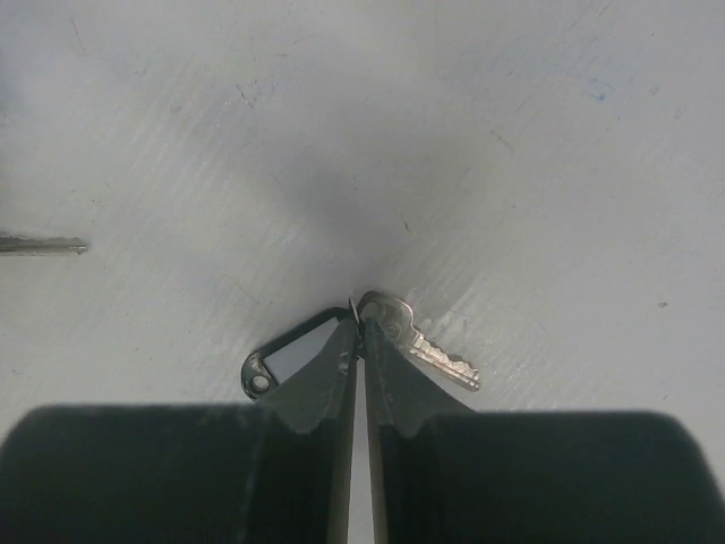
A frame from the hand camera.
### Judge whether the surface at (494, 248) lies more than 7.3 centimetres away from the camera. Yes or no?
yes

### Estimate depth: the surface at (28, 341).
about 15.1 centimetres

### Estimate the camera's range to the surface at (327, 128).
about 14.6 centimetres

### In this picture, how far from the camera is the surface at (102, 189)?
about 14.5 centimetres

### Please report the distance between the lens and the surface at (6, 357).
about 15.1 centimetres

### Say the depth of the surface at (543, 33).
about 14.4 centimetres

